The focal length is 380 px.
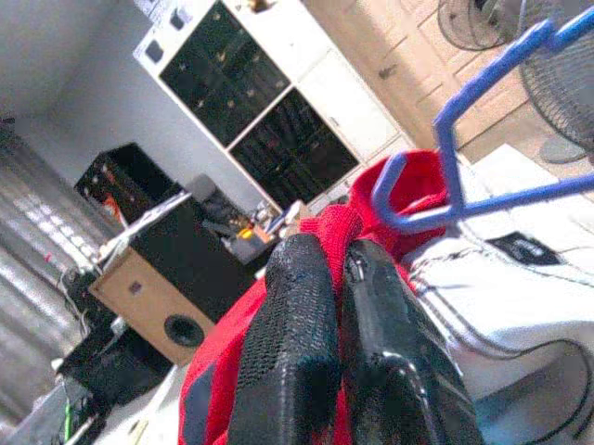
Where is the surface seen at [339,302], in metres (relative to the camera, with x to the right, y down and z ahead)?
(0.008, 0.016, 0.076)

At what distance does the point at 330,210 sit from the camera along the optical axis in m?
0.098

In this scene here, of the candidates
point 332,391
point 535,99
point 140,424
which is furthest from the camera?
point 140,424

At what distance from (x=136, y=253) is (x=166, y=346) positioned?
0.292m

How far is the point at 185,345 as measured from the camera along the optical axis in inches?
40.27

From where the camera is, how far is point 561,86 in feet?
2.192

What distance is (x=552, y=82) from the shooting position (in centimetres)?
67.3

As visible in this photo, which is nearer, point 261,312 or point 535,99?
point 261,312

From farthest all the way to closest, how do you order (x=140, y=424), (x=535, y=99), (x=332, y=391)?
(x=140, y=424) > (x=535, y=99) > (x=332, y=391)

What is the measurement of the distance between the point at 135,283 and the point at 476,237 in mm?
925

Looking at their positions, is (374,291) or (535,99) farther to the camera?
(535,99)

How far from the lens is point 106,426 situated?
1.088 metres

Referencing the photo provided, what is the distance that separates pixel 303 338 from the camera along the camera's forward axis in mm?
59

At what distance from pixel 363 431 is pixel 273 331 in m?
0.022

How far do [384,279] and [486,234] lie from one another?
177 millimetres

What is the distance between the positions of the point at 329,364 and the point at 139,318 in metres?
1.080

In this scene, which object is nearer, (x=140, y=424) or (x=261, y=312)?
(x=261, y=312)

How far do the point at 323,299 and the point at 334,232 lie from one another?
26 mm

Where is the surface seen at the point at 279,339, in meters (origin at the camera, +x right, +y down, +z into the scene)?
(-0.003, 0.019, 0.060)

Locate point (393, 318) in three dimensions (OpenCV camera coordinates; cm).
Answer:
(1.6, 1.6, 6.3)

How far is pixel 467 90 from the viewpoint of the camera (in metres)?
0.137

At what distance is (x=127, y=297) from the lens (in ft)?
3.254

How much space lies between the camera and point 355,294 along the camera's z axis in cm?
7.1
